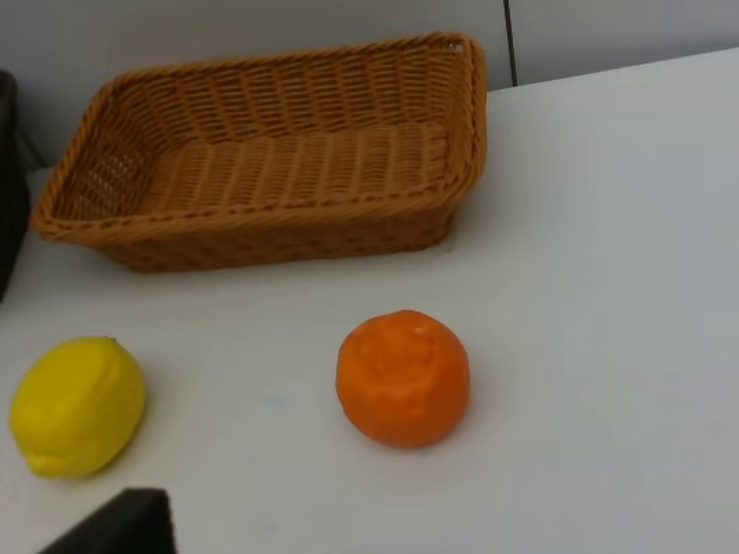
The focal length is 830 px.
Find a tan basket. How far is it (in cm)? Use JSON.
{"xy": [264, 230], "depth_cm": 49.8}
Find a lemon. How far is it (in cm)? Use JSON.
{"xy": [77, 405], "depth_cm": 43.8}
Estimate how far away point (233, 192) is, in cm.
63.0
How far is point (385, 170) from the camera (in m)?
0.616
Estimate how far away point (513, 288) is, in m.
0.510
